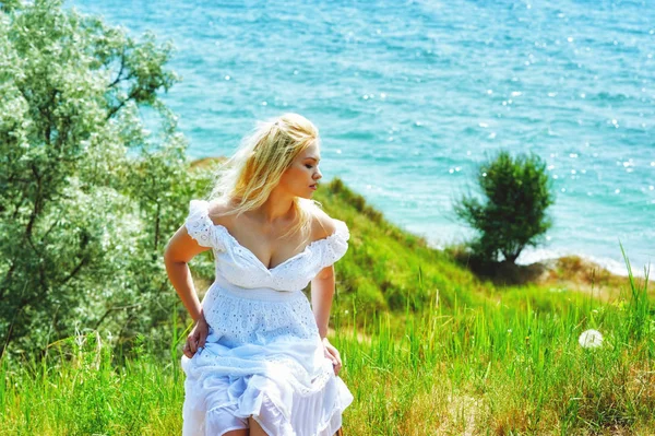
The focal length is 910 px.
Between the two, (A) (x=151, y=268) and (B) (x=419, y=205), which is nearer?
(A) (x=151, y=268)

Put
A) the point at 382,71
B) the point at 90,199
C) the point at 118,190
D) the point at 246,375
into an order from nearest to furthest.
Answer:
the point at 246,375, the point at 90,199, the point at 118,190, the point at 382,71

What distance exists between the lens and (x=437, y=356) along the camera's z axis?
4555 mm

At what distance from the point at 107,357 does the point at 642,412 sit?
249 cm

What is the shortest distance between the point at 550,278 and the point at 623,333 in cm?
1196

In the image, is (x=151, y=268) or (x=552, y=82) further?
(x=552, y=82)

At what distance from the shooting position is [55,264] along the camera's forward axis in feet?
30.4

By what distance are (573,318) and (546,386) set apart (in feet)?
3.53

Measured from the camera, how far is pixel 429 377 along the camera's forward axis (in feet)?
14.0

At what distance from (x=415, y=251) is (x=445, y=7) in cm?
2275

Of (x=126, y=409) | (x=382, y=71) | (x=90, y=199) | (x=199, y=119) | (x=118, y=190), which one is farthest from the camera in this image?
(x=382, y=71)

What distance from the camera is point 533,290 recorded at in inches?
560

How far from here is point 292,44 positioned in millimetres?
32156

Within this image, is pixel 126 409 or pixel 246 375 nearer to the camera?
pixel 246 375

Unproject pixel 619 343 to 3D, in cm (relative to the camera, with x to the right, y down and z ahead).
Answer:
(130, 56, 407)

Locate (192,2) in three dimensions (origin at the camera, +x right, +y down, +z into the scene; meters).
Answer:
(-5.46, -8.71, 36.91)

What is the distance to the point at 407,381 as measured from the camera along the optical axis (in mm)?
4242

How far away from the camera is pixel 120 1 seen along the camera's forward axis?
36219 millimetres

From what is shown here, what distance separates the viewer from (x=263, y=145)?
339 centimetres

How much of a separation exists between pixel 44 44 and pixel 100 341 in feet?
19.9

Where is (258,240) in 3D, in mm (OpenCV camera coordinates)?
(-263, 87, 3451)

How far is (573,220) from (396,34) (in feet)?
52.8

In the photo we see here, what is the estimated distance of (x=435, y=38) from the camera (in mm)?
33250
